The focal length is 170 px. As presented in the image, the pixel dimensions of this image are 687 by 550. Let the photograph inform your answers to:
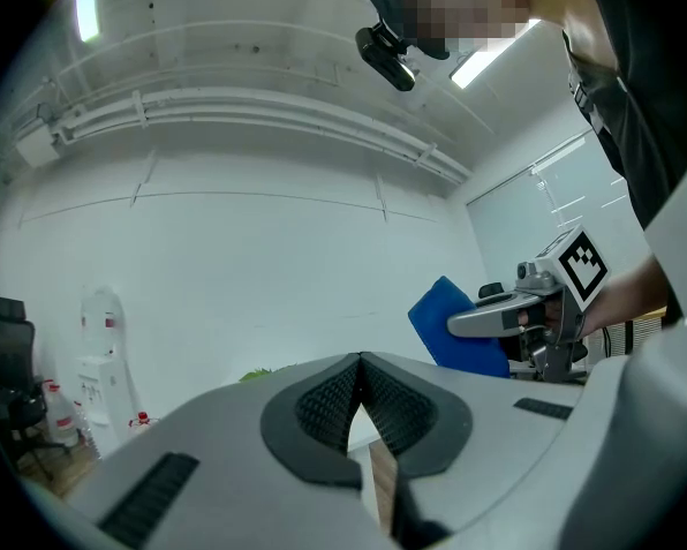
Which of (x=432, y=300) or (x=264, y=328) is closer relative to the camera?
(x=432, y=300)

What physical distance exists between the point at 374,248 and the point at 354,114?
50.53 inches

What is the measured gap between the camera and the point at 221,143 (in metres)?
1.350

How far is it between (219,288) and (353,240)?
117.5 cm

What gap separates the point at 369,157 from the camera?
79.94 inches

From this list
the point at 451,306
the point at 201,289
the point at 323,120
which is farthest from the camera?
the point at 323,120

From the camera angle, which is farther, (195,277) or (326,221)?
(326,221)

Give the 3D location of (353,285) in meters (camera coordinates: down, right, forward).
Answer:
(0.090, 0.084, 1.495)

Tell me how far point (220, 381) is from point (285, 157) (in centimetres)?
204.8

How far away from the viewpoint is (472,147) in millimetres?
1900

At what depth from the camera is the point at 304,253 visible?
1409mm

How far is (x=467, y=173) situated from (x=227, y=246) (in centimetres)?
305.0

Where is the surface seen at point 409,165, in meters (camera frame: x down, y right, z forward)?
(-1.706, 1.012, 2.328)

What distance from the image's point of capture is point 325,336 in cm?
130.7

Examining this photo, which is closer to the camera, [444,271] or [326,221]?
[326,221]

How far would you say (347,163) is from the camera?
185.4 cm

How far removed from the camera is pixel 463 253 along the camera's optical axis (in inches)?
87.96

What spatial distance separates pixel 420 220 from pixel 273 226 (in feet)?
5.645

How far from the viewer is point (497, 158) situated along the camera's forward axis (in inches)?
63.02

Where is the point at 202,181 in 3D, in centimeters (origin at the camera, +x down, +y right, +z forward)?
(-82.0, -126.4, 121.3)

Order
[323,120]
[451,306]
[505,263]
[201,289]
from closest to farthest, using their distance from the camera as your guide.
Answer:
[451,306], [201,289], [323,120], [505,263]

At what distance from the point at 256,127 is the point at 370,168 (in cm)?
145.9

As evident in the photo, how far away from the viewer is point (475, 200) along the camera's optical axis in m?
2.017
